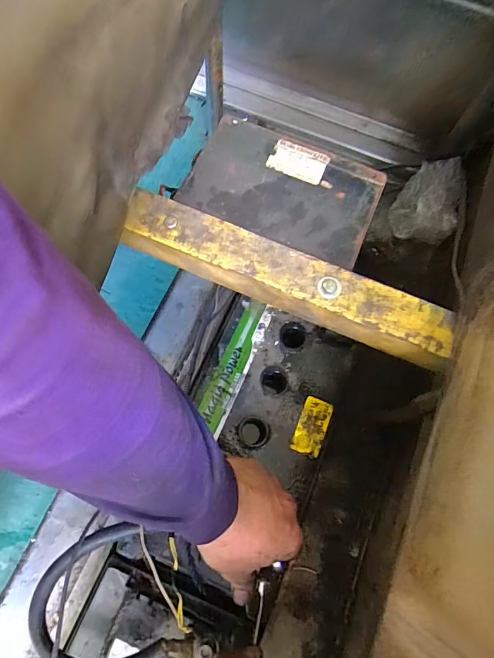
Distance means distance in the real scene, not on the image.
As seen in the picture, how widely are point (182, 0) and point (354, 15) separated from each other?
358mm

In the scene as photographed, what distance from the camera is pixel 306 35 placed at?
585 millimetres

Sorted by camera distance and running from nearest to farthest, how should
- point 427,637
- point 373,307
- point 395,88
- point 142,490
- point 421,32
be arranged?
point 427,637, point 142,490, point 373,307, point 421,32, point 395,88

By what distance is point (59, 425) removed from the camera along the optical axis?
0.17 m

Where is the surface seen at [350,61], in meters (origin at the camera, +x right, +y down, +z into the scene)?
(0.156, -0.404, 0.593)

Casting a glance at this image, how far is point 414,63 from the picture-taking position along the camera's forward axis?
55.2 centimetres

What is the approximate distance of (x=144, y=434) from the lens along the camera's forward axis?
210mm

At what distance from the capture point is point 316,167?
350mm

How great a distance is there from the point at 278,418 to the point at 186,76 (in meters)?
0.34

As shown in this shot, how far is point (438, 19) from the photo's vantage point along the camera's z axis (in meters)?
0.48

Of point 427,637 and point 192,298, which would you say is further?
point 192,298

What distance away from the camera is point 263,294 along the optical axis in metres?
0.32

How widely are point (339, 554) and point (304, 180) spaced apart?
41.7 centimetres

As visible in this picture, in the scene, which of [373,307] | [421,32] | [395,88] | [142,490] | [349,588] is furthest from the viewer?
[395,88]

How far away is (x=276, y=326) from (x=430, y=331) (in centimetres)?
21.4

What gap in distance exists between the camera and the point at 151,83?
28.3 centimetres

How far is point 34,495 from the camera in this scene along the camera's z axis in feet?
1.54

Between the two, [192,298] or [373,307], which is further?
[192,298]

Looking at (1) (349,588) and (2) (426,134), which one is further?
(2) (426,134)

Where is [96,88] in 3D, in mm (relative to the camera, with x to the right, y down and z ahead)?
(-92, -147, 240)

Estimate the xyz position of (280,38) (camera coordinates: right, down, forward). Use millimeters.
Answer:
(52, -451, 610)

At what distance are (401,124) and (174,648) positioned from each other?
761mm

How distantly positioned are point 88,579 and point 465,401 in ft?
1.48
